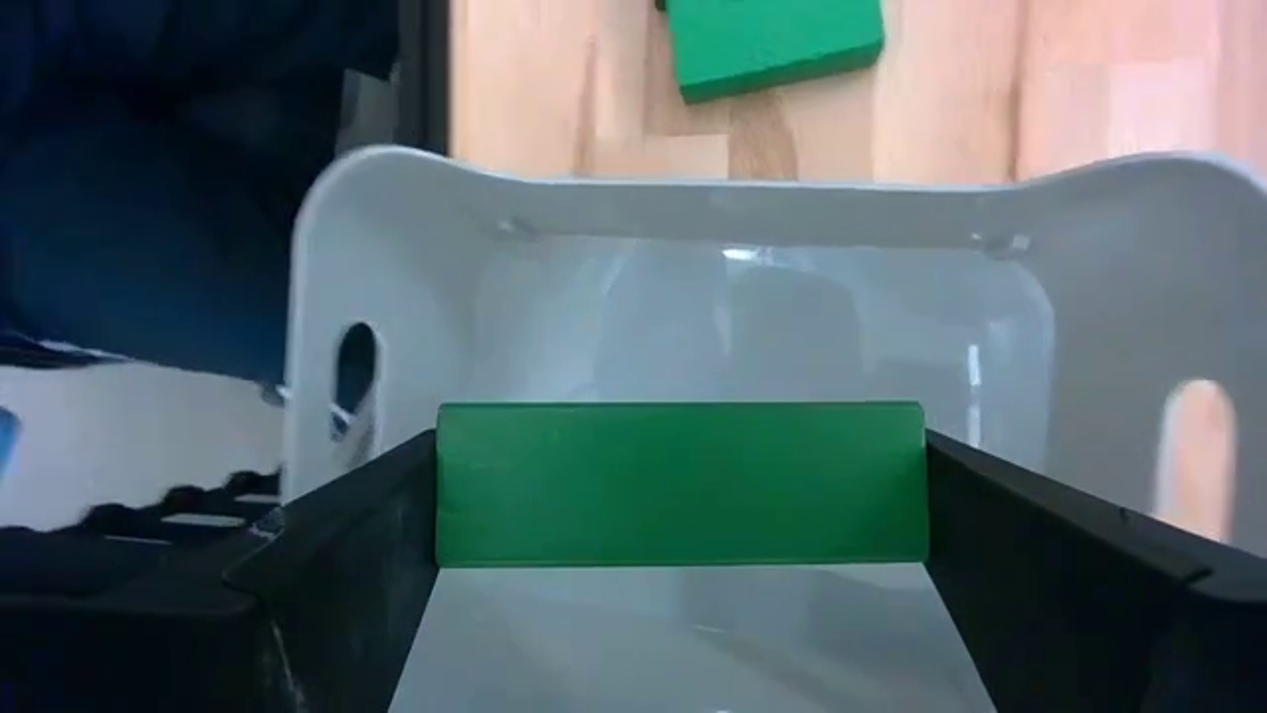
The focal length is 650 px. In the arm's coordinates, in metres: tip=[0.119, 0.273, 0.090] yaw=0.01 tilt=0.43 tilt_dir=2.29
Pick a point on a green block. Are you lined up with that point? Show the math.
Green block: at (583, 484)
Going straight down, the gripper lands at: (691, 461)
Error right in the picture ≈ -0.014 m
Error up in the picture ≈ -0.001 m
Picture right, in the arm's axes = (cos(yaw), sin(yaw)) = (cos(0.01), sin(0.01)) = (1.000, 0.010)
Picture up, in the arm's axes = (-sin(yaw), cos(yaw)) = (-0.010, 1.000)
Move = error right × picture right + error up × picture up = -0.014 × (1.000, 0.010) + (-0.001) × (-0.010, 1.000) = (-0.014, -0.001) m
New position = tip + move = (0.119, 0.273) + (-0.014, -0.001) = (0.105, 0.272) m
Distance to move = √((-0.014)² + (-0.001)²) = 0.014 m
Lined up (within 0.02 m)? 0.014 < 0.02, so yes
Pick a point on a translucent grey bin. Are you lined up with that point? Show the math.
Translucent grey bin: at (1022, 304)
Going straight down, the gripper lands at: (691, 461)
Error right in the picture ≈ 0.076 m
Error up in the picture ≈ 0.029 m
Picture right, in the arm's axes = (cos(yaw), sin(yaw)) = (cos(0.01), sin(0.01)) = (1.000, 0.010)
Picture up, in the arm's axes = (-sin(yaw), cos(yaw)) = (-0.010, 1.000)
Move = error right × picture right + error up × picture up = 0.076 × (1.000, 0.010) + 0.029 × (-0.010, 1.000) = (0.076, 0.030) m
New position = tip + move = (0.119, 0.273) + (0.076, 0.030) = (0.195, 0.303) m
Distance to move = √(0.076² + 0.030²) = 0.082 m
Lined up (within 0.02 m)? 0.082 ≥ 0.02, so no
